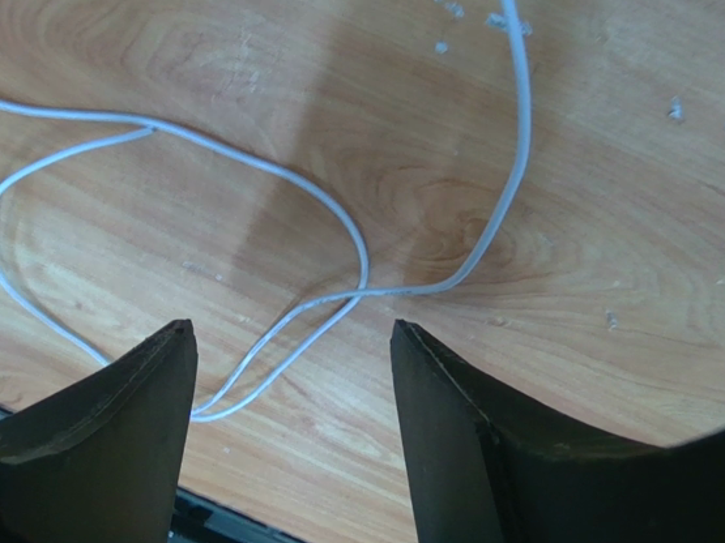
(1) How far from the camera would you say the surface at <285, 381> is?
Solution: About 18.6 cm from the camera.
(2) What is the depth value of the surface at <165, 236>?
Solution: 15.8 cm or so.
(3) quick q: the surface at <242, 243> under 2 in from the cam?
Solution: No.
